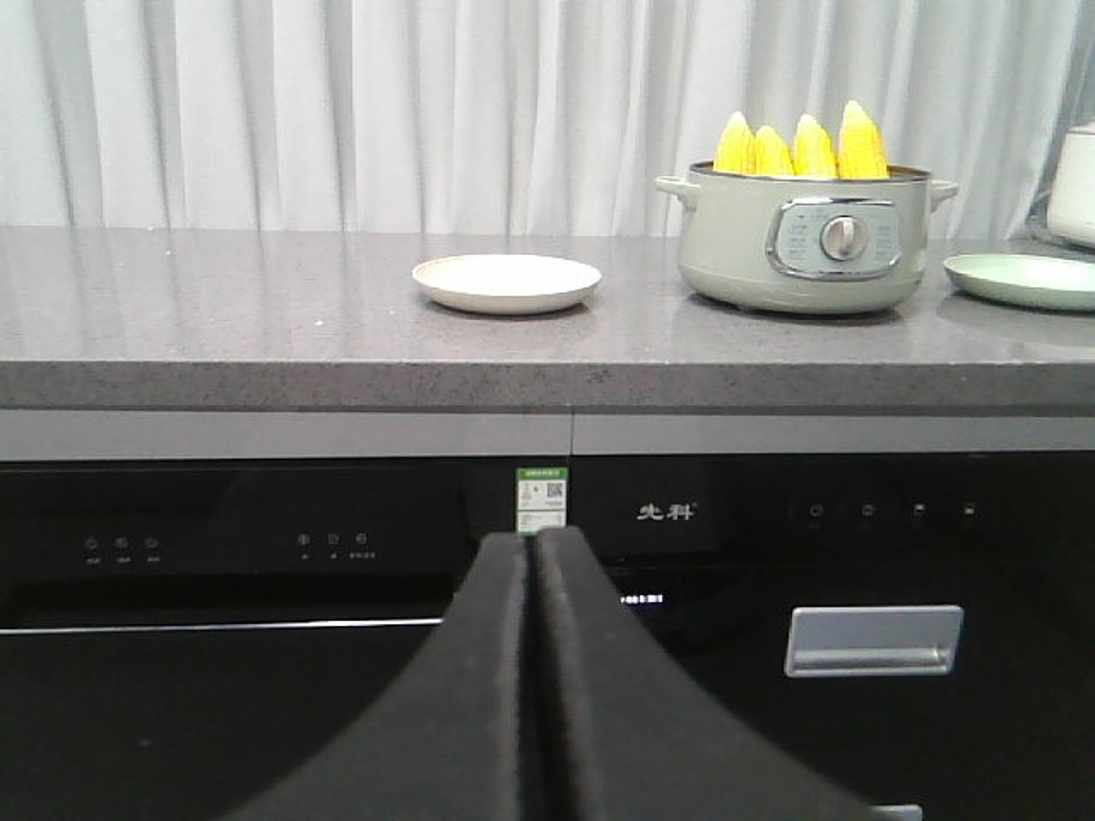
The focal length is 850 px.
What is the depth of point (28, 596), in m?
0.75
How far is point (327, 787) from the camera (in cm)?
6.5
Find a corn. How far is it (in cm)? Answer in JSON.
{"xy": [861, 158], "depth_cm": 88.2}
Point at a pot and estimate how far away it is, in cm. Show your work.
Position in the image: (770, 243)
Edge pixels: (682, 237), (927, 241)
Span in pixels = √((927 - 682)² + (241 - 237)²) = 245 px
True span ≈ 22.6 cm
Distance = focal length · true span / span in pixels = 850 · 22.6 / 245 = 78.4 cm
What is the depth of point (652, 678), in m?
0.08
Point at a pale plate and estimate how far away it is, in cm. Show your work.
Position in the image: (473, 274)
Edge pixels: (418, 284), (596, 284)
Span in pixels = 596 - 418 = 178 px
True span ≈ 18.4 cm
Distance = focal length · true span / span in pixels = 850 · 18.4 / 178 = 87.9 cm
